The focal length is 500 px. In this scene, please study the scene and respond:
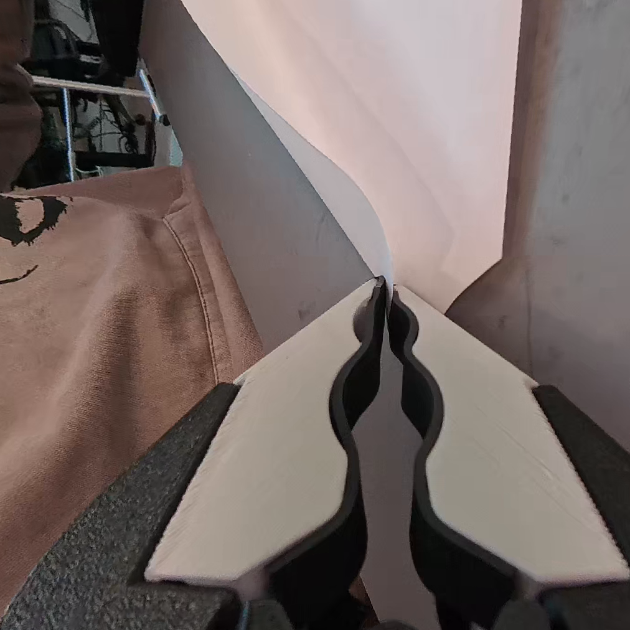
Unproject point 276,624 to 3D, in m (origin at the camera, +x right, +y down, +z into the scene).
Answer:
(-0.004, 0.036, 0.058)

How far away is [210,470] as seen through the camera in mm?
81

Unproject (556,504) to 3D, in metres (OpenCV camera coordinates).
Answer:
(0.036, 0.028, 0.067)

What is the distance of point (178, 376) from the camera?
1.026 ft

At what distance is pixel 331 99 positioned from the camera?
0.176 m

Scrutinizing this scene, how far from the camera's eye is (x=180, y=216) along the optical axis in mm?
378

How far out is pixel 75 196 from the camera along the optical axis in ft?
1.318

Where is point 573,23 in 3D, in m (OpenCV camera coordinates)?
(0.050, -0.055, 0.092)

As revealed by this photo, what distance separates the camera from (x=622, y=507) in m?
0.065

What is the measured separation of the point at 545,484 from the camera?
0.071 m

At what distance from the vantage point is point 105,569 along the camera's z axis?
0.068 meters

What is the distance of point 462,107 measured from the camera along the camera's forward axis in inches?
4.75

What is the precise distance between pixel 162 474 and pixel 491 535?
5.1 cm
